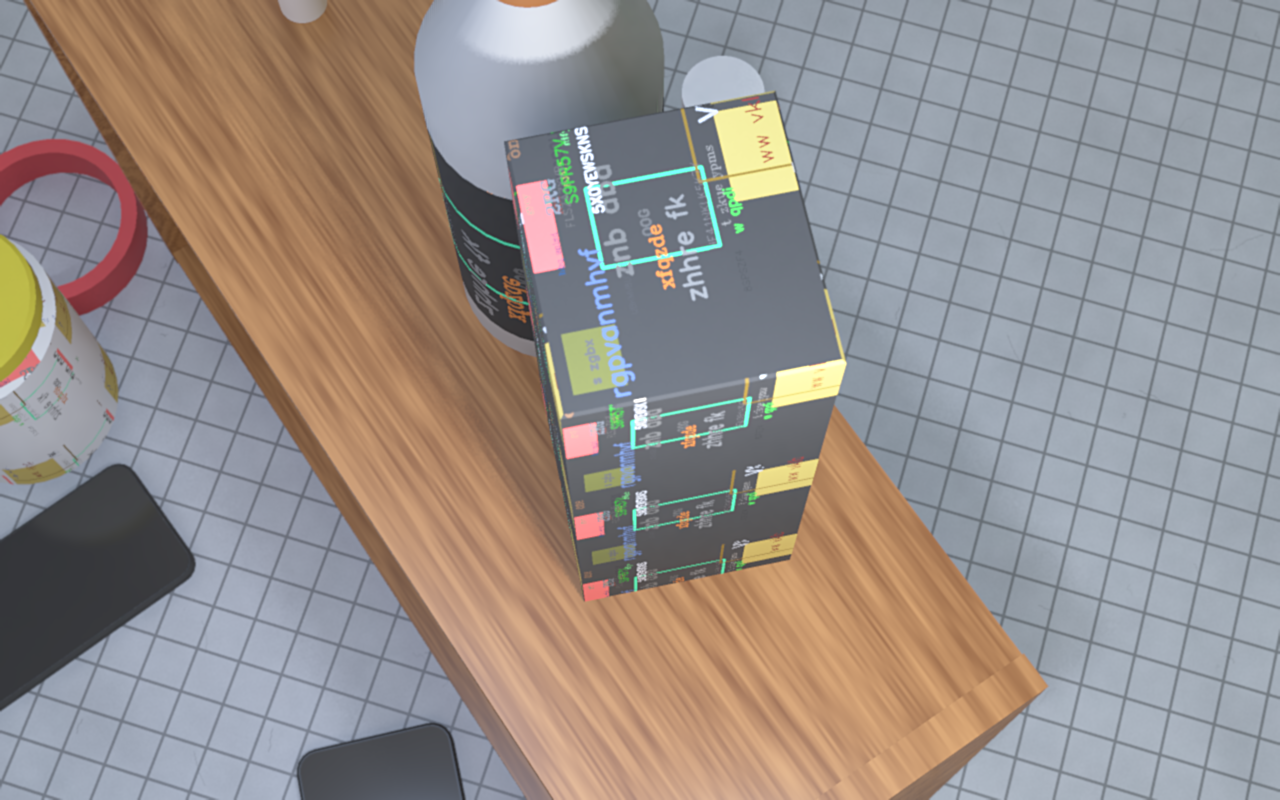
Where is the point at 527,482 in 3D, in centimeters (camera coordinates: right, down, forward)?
(-3.8, 2.7, 64.4)

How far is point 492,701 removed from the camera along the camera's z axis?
0.620m

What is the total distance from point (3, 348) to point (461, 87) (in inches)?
16.20

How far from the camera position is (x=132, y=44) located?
69.9 centimetres

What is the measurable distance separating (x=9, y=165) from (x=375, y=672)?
1.073 ft

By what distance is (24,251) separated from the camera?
2.889ft

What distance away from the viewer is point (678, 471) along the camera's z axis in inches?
20.19

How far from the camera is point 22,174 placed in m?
1.012

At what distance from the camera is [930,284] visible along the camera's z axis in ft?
3.284

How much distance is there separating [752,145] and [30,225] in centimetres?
64.1

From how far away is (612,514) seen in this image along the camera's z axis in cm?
53.9

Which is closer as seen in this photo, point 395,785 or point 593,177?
point 593,177

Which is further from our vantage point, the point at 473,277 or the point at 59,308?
the point at 59,308

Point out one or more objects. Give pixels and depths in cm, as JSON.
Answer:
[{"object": "box", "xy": [676, 338], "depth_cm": 45.9}]

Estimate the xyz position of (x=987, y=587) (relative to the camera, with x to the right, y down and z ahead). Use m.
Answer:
(0.171, 0.092, 0.948)

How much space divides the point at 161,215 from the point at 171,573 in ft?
0.579

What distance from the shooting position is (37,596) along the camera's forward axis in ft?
3.083

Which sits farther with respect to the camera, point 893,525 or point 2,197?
point 2,197
